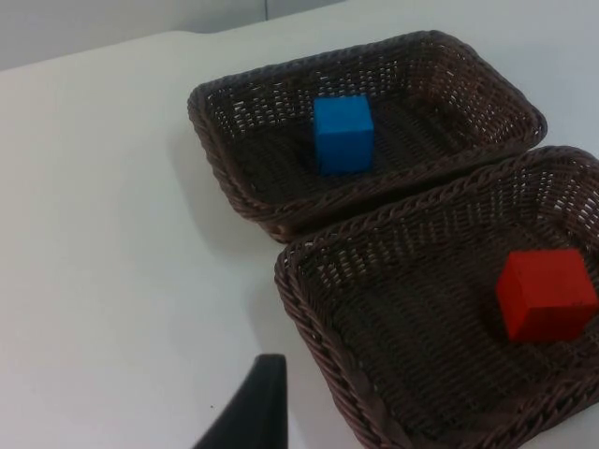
Q: Where in the image do you see the red cube, and how far from the camera (in millimetres)?
A: (547, 294), 400 mm
Q: At which pixel can you see the blue cube, and how far away, in millimetres?
A: (343, 134), 504 mm
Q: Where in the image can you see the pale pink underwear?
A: The camera can't see the pale pink underwear from here.
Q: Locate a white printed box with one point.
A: I can't see the white printed box here.
